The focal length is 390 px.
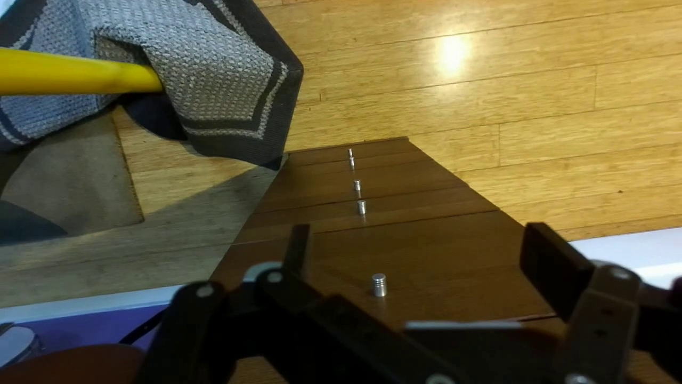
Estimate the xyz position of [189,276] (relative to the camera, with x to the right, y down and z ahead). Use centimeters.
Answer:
(-53.0, 28.1, 134.8)

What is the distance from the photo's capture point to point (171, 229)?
4.261 ft

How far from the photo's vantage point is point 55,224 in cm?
128.6

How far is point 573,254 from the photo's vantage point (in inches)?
5.03

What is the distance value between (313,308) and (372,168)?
0.734 meters

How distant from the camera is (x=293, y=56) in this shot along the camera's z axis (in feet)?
3.678

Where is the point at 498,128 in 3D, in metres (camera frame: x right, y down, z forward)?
(0.476, -0.203, 1.197)

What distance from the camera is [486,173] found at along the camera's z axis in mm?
1236

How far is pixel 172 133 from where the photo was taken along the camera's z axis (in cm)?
119.0

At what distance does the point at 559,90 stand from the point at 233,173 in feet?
3.366

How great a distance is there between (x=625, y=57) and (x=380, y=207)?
3.482 ft

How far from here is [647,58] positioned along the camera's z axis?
1.150 metres

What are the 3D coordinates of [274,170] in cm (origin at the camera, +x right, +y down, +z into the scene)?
(-21.7, -7.7, 124.0)

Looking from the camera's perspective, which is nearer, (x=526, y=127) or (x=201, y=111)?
(x=201, y=111)

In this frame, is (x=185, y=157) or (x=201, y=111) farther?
(x=185, y=157)

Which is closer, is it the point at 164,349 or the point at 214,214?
the point at 164,349

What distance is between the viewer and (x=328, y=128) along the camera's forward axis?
1.192 meters

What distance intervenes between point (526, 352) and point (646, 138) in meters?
1.457

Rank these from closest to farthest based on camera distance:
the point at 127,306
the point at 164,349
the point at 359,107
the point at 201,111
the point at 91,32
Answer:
the point at 164,349 < the point at 91,32 < the point at 201,111 < the point at 359,107 < the point at 127,306

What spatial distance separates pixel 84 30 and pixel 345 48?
643mm

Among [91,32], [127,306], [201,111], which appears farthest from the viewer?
[127,306]

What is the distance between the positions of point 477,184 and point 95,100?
115.4 cm

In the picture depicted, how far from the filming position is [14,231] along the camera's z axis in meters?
1.290
